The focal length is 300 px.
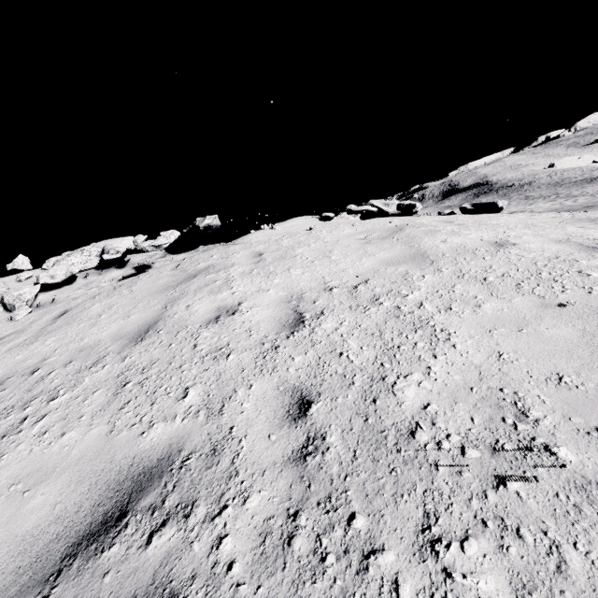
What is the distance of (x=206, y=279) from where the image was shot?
5.36 m

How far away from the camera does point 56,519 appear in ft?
6.59

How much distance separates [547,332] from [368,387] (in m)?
1.52

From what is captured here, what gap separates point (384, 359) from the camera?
2629 mm

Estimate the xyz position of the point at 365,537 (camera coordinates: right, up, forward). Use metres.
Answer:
(0.32, -1.15, 1.44)

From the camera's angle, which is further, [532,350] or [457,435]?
[532,350]

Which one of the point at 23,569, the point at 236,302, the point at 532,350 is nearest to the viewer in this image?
the point at 23,569

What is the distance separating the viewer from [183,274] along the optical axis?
6.01m

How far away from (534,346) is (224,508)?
2497 mm

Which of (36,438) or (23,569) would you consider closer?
(23,569)

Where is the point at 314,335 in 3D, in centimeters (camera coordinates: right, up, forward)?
(17, -40, 327)

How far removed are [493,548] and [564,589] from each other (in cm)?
23

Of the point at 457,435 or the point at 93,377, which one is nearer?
the point at 457,435

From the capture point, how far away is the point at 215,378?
292 centimetres

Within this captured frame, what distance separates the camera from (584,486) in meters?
1.39

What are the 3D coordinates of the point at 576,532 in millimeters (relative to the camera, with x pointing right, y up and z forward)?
(1152, -969, 1243)

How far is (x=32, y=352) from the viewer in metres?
4.59

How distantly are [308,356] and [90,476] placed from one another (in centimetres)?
197

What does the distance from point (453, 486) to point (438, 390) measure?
73 cm

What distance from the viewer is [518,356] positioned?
7.44 feet

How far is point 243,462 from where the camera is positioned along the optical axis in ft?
6.73

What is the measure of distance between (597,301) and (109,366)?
16.5 ft

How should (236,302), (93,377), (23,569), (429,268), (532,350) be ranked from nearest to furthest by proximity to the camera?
(23,569)
(532,350)
(93,377)
(429,268)
(236,302)
